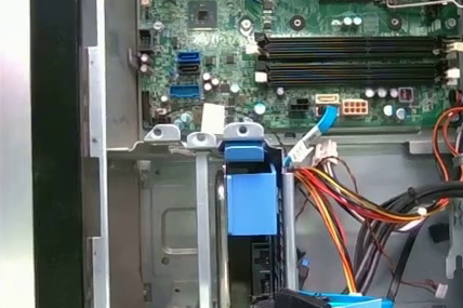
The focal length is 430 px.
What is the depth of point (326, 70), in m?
0.32
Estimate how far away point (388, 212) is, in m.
0.28
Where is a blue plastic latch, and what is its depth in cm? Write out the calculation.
Position in the image: (252, 192)
Edges: (252, 174), (252, 235)
Apparent size = 235 − 174 = 61 px
Actual size ≈ 2.6 cm
Depth = focal length × actual size ÷ apparent size = 430 × 2.6 ÷ 61 = 18.3 cm
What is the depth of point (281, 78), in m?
0.32
